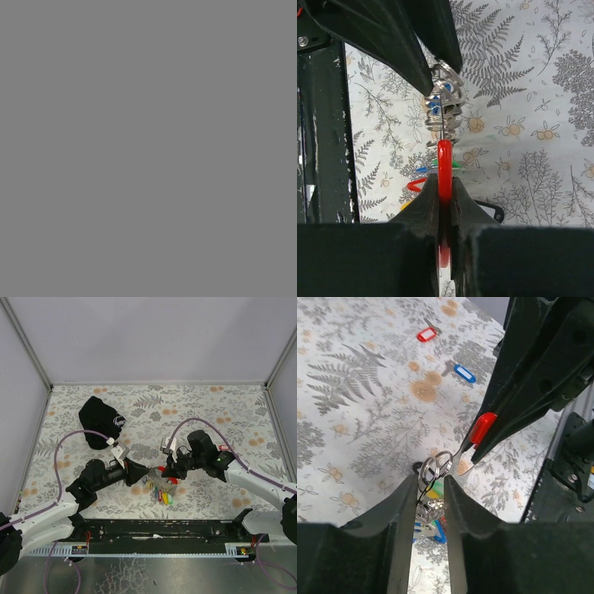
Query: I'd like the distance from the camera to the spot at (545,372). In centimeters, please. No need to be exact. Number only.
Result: 14
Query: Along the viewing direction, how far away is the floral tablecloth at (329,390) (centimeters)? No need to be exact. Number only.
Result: 32
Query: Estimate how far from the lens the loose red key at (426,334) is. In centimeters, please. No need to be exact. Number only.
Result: 47
